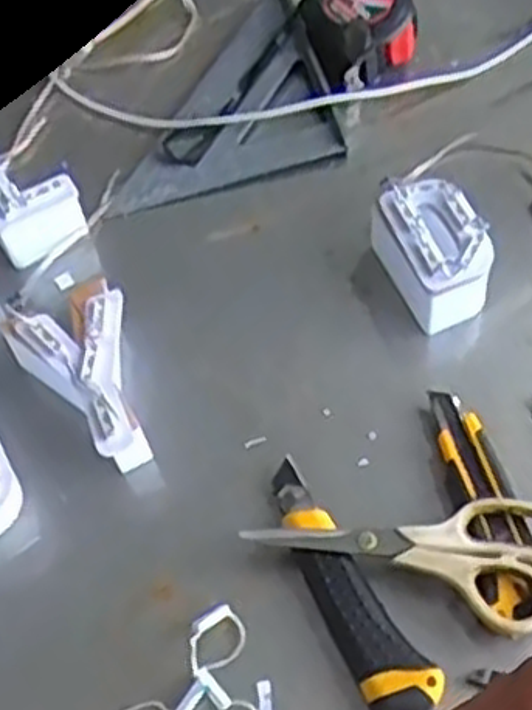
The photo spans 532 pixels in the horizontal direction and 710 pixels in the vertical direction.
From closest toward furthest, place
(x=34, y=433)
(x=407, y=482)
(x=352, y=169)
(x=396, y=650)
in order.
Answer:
(x=396, y=650) → (x=407, y=482) → (x=34, y=433) → (x=352, y=169)

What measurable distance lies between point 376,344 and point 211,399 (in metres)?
0.11

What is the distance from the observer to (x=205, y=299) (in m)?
0.70

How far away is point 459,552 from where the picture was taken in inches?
22.14

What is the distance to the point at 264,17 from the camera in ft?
2.71

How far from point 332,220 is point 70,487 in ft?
0.84

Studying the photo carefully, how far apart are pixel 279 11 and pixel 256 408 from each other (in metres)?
0.34

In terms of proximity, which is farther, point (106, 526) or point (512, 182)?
point (512, 182)

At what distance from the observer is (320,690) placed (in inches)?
21.95

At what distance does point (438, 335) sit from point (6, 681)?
1.118 feet

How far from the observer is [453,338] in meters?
0.67

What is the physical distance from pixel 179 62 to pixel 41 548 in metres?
0.40

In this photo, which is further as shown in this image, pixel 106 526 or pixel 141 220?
pixel 141 220

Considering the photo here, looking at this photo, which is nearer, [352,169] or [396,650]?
[396,650]

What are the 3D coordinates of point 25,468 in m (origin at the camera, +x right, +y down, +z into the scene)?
(-0.152, 0.073, 0.661)

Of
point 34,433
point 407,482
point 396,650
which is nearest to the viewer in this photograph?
point 396,650

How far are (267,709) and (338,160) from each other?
1.292ft

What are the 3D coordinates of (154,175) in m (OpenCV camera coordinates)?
(-0.077, -0.124, 0.752)

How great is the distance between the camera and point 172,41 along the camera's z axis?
0.84m

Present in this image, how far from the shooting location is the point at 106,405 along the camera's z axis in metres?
0.61

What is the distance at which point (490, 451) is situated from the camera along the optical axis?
609mm

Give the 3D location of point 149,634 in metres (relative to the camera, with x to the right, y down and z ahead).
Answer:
(-0.067, 0.161, 0.584)

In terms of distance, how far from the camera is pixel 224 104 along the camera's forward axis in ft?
2.56
